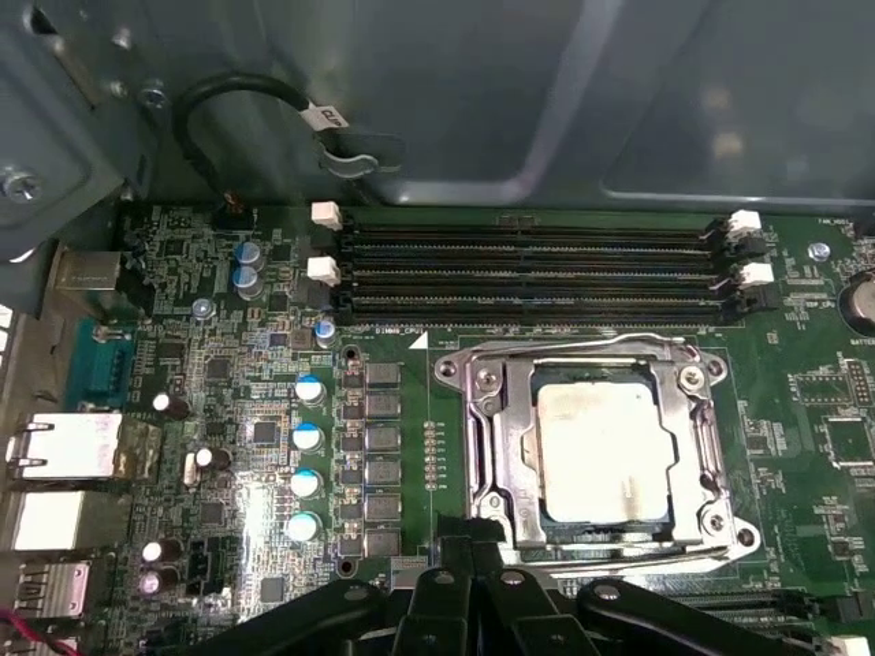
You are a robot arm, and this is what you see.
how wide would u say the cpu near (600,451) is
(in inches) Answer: around 1.7 inches
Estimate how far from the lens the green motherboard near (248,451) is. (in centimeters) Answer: around 17.0 centimeters
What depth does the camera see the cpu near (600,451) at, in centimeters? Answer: around 17.1 centimeters
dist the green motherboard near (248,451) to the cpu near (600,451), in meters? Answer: around 0.111 meters
